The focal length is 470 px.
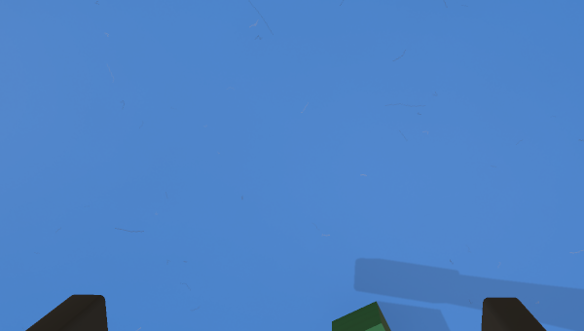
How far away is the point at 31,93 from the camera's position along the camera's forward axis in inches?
6.77

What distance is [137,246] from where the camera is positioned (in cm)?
17.6

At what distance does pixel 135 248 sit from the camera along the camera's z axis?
0.176 metres

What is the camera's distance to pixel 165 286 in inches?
6.95

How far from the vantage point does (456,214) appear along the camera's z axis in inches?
6.48

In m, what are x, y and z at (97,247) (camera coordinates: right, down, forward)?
(-0.070, 0.030, 0.177)

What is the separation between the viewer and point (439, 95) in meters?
0.160

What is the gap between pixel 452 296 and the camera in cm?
16.8

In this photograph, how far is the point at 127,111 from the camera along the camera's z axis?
17.0cm

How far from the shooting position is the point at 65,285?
7.07 inches

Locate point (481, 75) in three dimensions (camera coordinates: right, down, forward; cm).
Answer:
(6.5, -3.1, 15.8)

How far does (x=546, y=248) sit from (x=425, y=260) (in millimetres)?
44

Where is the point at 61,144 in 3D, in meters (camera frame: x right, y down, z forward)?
(-0.080, -0.007, 0.173)
